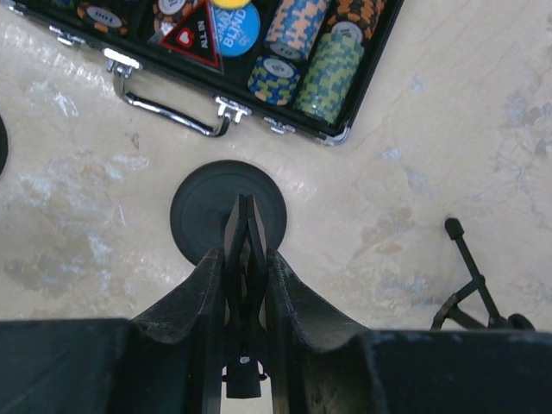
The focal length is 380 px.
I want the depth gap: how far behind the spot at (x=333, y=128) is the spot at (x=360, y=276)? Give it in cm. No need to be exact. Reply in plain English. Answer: Behind the spot at (x=333, y=128), at a greater camera distance, sits the spot at (x=360, y=276), by 7 cm.
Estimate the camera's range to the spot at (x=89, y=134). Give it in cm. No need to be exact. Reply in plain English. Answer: The spot at (x=89, y=134) is at a depth of 33 cm.
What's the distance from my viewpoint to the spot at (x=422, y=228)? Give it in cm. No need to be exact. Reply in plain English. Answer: The camera sees the spot at (x=422, y=228) at a depth of 40 cm.
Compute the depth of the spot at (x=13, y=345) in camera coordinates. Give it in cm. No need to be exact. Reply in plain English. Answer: The distance from the camera to the spot at (x=13, y=345) is 3 cm.
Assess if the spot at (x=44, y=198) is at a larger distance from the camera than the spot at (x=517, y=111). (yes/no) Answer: no
